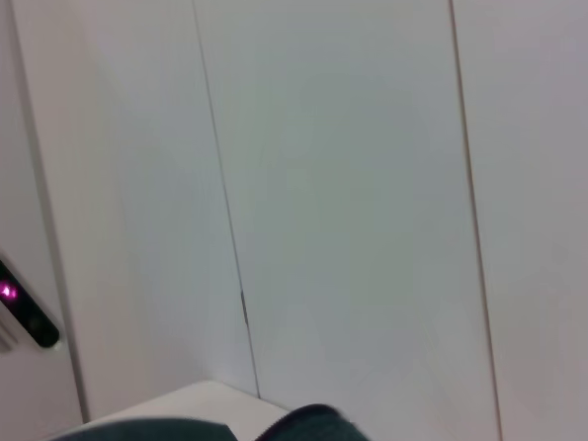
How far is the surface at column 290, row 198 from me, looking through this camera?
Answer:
About 24.9 inches
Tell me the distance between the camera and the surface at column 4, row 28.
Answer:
About 53.7 inches
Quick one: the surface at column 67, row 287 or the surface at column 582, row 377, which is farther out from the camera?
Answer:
The surface at column 67, row 287
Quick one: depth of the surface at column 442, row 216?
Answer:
About 18.9 inches
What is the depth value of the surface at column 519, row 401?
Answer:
About 18.3 inches
